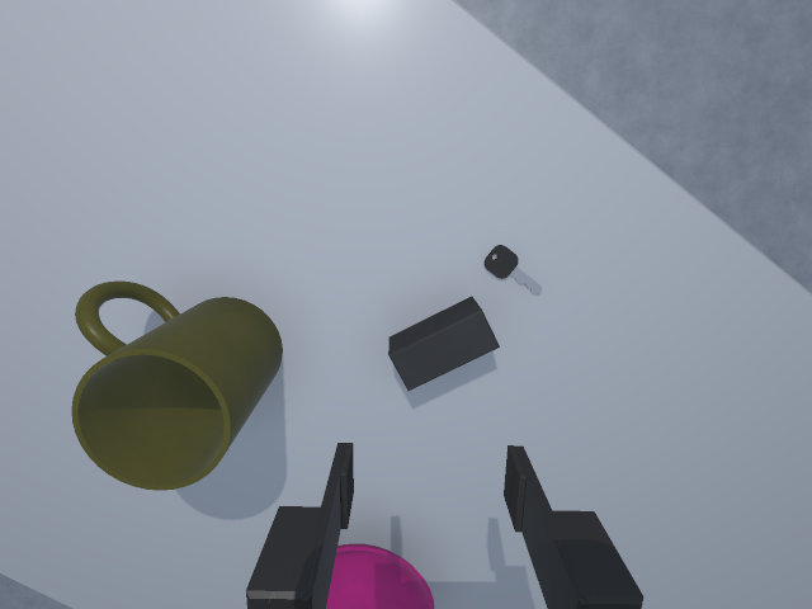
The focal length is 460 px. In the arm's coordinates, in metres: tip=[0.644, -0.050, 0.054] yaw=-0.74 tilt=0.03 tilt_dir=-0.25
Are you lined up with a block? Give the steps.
Block: pixel (442, 343)
Going straight down, the gripper lands at: (413, 344)
Offset right in the picture: about 0.018 m
Offset up in the picture: about 0.001 m
Picture right, in the arm's axes = (cos(yaw), sin(yaw)) = (cos(-0.74), sin(-0.74)) = (0.738, -0.674)
Picture up, in the arm's axes = (-sin(yaw), cos(yaw)) = (0.674, 0.738)
Move = offset right * picture right + offset up * picture up = 0.018 * (0.738, -0.674) + 0.001 * (0.674, 0.738) = (0.014, -0.011) m
New position = tip + move = (0.644, -0.050) + (0.014, -0.011) = (0.658, -0.061) m
Length of the move = sqrt(0.014^2 + (-0.011)^2) = 0.018 m
Lined up (within 0.02 m)? 0.018 < 0.02, so yes
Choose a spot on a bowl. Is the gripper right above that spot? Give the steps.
Bowl: pixel (376, 580)
Going straight down, the gripper lands at: (413, 344)
Offset right in the picture: about -0.023 m
Offset up in the picture: about -0.212 m
Picture right, in the arm's axes = (cos(yaw), sin(yaw)) = (cos(-0.74), sin(-0.74)) = (0.738, -0.674)
Picture up, in the arm's axes = (-sin(yaw), cos(yaw)) = (0.674, 0.738)
Move = offset right * picture right + offset up * picture up = -0.023 * (0.738, -0.674) + (-0.212) * (0.674, 0.738) = (-0.160, -0.141) m
New position = tip + move = (0.644, -0.050) + (-0.160, -0.141) = (0.484, -0.191) m
Length of the move = sqrt((-0.160)^2 + (-0.141)^2) = 0.213 m
Lined up (within 0.02 m)? 0.213 >= 0.02, so no
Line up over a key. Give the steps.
Key: pixel (509, 268)
Going straight down, the gripper lands at: (413, 344)
Offset right in the picture: about 0.066 m
Offset up in the picture: about 0.043 m
Picture right, in the arm's axes = (cos(yaw), sin(yaw)) = (cos(-0.74), sin(-0.74)) = (0.738, -0.674)
Picture up, in the arm's axes = (-sin(yaw), cos(yaw)) = (0.674, 0.738)
Move = offset right * picture right + offset up * picture up = 0.066 * (0.738, -0.674) + 0.043 * (0.674, 0.738) = (0.078, -0.013) m
New position = tip + move = (0.644, -0.050) + (0.078, -0.013) = (0.722, -0.063) m
Length of the move = sqrt(0.078^2 + (-0.013)^2) = 0.079 m
Lined up already (within 0.02 m)? 0.079 >= 0.02, so no
